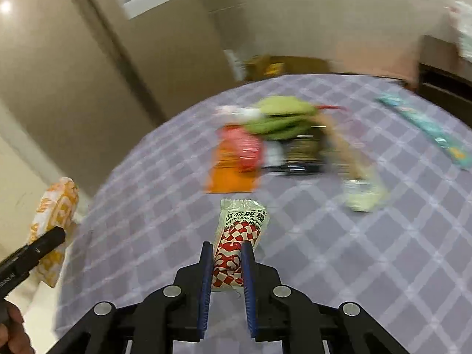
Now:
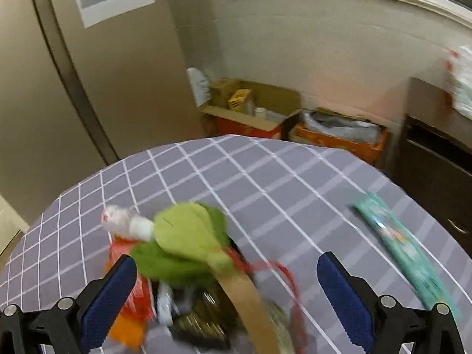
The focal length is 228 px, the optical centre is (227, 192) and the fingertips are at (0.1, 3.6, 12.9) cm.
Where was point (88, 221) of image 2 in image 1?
[188, 137]
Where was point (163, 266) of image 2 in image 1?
[272, 124]
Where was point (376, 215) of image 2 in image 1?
[394, 100]
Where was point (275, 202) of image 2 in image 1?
[327, 102]
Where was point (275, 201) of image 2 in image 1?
[327, 102]
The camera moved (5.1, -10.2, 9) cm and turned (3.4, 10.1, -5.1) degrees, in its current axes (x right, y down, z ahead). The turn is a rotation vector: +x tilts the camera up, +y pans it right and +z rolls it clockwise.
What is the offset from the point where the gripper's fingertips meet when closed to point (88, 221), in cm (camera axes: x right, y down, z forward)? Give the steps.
Match in image 1: (188, 137)
Lens distortion: too large to triangulate
Estimated depth ~ 22.7 cm
Right of the camera ~ -16.1 cm
Down from the camera ~ 3.4 cm
Offset = (right, down, depth) - fingertips = (-16.1, 3.4, 22.7) - (0.1, 3.6, 12.9) = (-16.2, -0.2, 9.8) cm
Would closing now pinch that exact spot? no
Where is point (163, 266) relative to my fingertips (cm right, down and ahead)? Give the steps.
Match in image 1: (272, 124)
Lens distortion: too large to triangulate
Estimated depth ~ 14.0 cm
Right of the camera ~ -4.2 cm
Down from the camera ~ 4.9 cm
Offset = (right, down, depth) - fingertips = (-4.2, 4.9, 14.0) - (0.1, 3.6, 12.9) = (-4.3, 1.3, 1.1) cm
Would closing now pinch that exact spot? maybe
